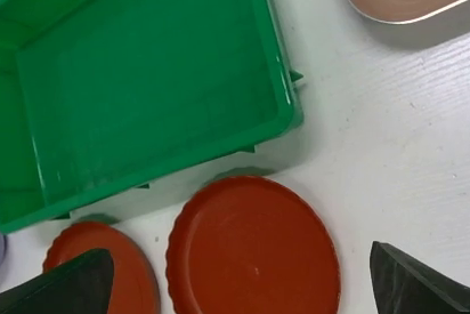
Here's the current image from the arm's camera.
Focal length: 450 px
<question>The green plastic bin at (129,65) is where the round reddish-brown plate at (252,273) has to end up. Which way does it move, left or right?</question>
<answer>left</answer>
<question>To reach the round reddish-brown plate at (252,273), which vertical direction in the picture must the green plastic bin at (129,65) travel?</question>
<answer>down</answer>
